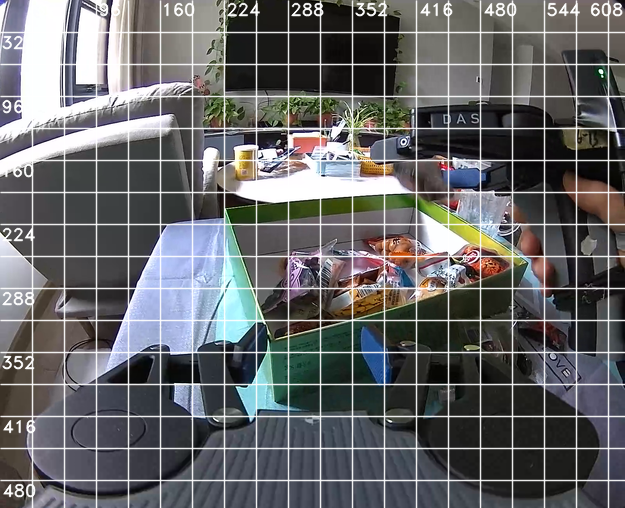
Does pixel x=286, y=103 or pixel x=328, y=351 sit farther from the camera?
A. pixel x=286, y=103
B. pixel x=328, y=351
A. pixel x=286, y=103
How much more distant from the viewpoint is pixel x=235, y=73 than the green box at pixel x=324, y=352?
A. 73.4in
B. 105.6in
A. 73.4in
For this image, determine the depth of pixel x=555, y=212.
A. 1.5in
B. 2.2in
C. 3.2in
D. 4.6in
D. 4.6in
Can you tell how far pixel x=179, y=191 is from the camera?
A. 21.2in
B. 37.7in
A. 21.2in
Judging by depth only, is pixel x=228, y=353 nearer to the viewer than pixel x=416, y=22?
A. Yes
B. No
A. Yes
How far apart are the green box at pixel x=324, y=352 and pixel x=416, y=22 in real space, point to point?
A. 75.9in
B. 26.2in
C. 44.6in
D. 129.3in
D. 129.3in
